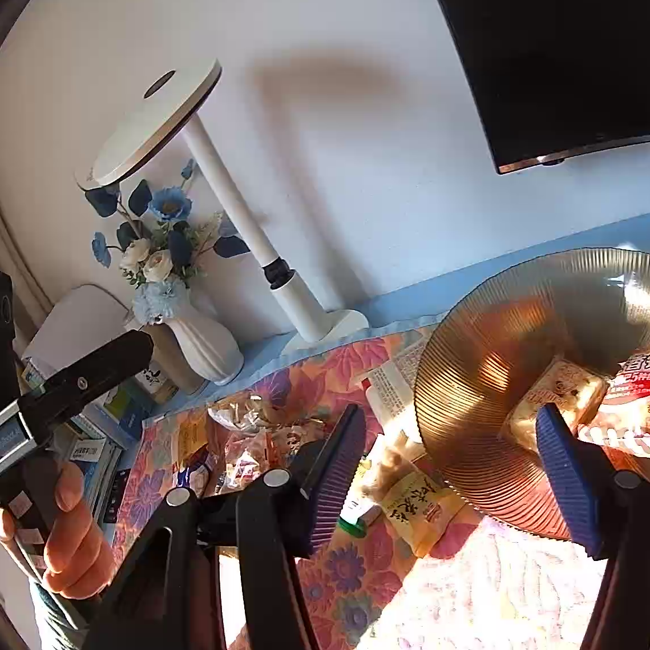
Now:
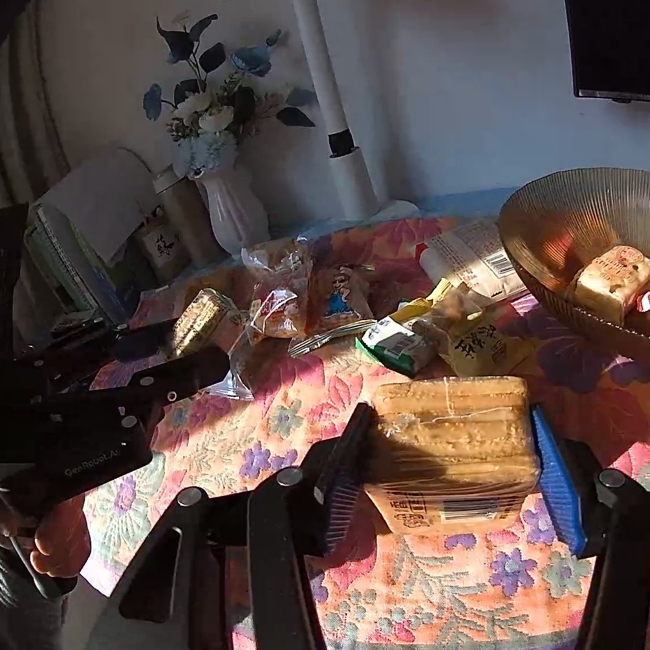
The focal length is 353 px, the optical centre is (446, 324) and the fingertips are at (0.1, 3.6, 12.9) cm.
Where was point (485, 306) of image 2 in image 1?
[421, 458]
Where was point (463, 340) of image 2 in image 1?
[396, 509]
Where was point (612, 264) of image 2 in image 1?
[545, 397]
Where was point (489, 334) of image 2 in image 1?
[421, 497]
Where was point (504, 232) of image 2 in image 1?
[431, 372]
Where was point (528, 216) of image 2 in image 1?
[460, 338]
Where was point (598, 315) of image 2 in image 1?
[533, 456]
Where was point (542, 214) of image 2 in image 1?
[477, 330]
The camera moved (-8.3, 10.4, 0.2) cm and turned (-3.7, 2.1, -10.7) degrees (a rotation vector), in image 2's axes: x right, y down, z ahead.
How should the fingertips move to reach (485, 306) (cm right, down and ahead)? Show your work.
In image 1: (421, 458)
Lens distortion: small
Corrected for the turn = (421, 458) rotated by (3.7, -2.1, 10.7) degrees = (387, 425)
Shift in y = 425 − 306 = 119 px
Pixels from centre = 425 − 324 = 101 px
Depth = (focal length × move down − pixels from centre × move ahead) / shift = (353 × 10.4 − 101 × 0.2) / 119 = (3671.2 − 20.2) / 119 = 3651 / 119 = 30.7 cm
Right of the camera = (x − centre x) × depth / focal length = (485 − 446) × 30.7 / 353 = 3.4 cm
Down from the camera = (y − centre y) × depth / focal length = (306 − 324) × 30.7 / 353 = -1.6 cm
Offset = (right, down, depth) − fingertips = (3.4, -1.6, 30.7) − (0.1, 3.6, 12.9) = (3.3, -5.2, 17.8) cm
Would the fingertips close on that exact spot? no
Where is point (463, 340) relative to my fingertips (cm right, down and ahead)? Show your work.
In image 1: (396, 509)
Lens distortion: too large to triangulate
Depth ≈ 25.2 cm
Right of the camera = (x − centre x) × depth / focal length = (463 − 446) × 25.2 / 353 = 1.2 cm
Down from the camera = (y − centre y) × depth / focal length = (340 − 324) × 25.2 / 353 = 1.1 cm
Offset = (right, down, depth) − fingertips = (1.2, 1.1, 25.2) − (0.1, 3.6, 12.9) = (1.1, -2.5, 12.3) cm
Would the fingertips close on that exact spot? no
